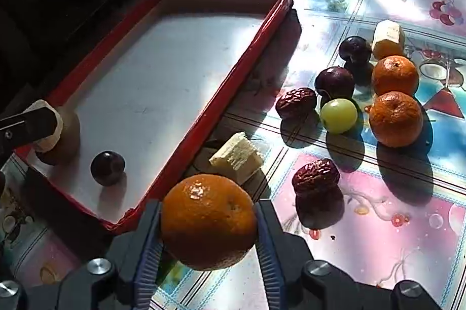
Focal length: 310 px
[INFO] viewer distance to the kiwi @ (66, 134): 264 millimetres
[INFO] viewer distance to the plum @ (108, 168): 227 millimetres
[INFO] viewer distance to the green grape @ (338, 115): 193 millimetres
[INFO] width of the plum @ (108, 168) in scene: 27 millimetres
